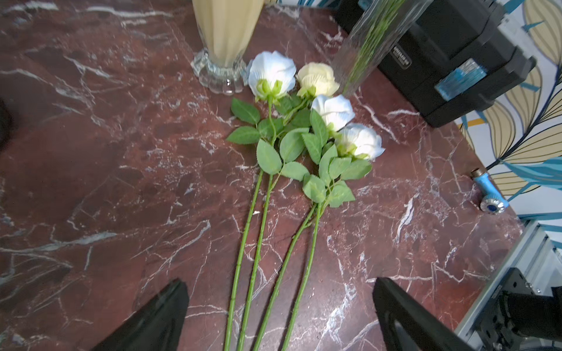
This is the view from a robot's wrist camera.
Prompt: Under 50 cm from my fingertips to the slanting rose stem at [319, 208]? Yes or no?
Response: Yes

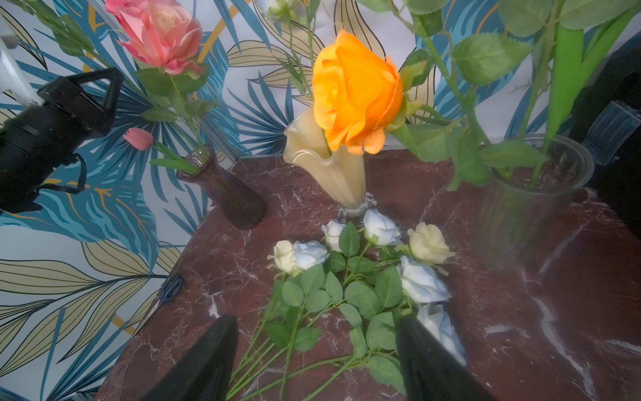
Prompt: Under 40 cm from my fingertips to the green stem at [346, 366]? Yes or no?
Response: Yes

